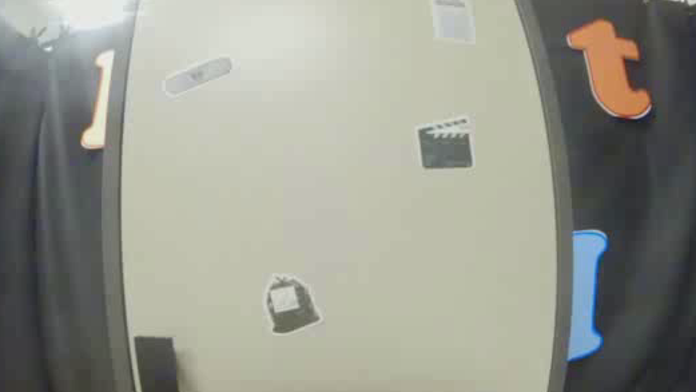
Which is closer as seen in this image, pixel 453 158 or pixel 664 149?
pixel 453 158

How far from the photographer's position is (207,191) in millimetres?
294

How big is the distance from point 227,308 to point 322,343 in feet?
0.23

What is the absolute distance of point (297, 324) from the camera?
284 mm

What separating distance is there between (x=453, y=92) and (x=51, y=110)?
3.484 ft

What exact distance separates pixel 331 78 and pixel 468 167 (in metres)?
0.12

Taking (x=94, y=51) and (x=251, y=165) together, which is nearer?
(x=251, y=165)

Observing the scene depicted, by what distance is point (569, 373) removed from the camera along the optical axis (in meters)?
0.76

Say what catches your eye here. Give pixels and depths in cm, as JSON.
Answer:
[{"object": "dark handle", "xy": [155, 376], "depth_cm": 25.3}]

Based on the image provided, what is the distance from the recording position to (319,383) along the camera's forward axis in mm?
279

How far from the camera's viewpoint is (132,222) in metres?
0.28

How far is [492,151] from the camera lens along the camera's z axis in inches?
12.49

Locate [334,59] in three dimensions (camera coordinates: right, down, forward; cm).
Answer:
(-0.9, -11.9, 31.8)

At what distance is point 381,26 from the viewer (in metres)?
0.33

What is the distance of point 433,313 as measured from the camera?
0.29 m

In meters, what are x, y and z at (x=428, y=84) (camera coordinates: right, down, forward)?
(0.061, -0.097, 0.321)

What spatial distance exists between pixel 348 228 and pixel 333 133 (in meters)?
0.08
